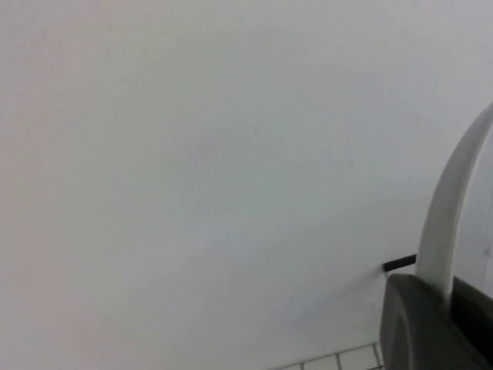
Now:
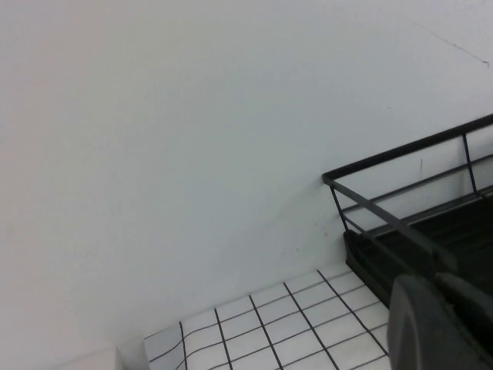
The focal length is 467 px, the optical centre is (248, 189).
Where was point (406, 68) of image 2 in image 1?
out of view
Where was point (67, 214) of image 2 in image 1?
[129, 301]
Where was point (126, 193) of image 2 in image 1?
[182, 284]
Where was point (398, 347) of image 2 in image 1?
on the gripper
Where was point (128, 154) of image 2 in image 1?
[179, 256]
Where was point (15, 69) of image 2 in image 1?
[58, 199]
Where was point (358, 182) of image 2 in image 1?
hidden
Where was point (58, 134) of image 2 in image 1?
[109, 245]
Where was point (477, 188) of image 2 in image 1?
out of view
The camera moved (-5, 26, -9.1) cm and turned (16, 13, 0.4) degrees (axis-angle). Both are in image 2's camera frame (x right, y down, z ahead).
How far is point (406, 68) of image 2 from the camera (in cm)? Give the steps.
Match in image 1: out of view, so can't triangulate
Estimated depth ≈ 59.3 cm
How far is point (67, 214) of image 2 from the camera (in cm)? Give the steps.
Match in image 1: (129, 301)
Lens distortion: small
Corrected for the turn = (129, 301) rotated by (-16, -13, -0.4) degrees = (-16, 475)
Shift in y = 475 - 214 = 261 px
Pixels from centre = 475 - 189 = 286 px
Depth = (focal length * move down - pixels from centre * move ahead) / shift = (467 * 26 - 286 * (-9.1)) / 261 = (12142 - (-2602.6)) / 261 = 14744.6 / 261 = 56.5 cm
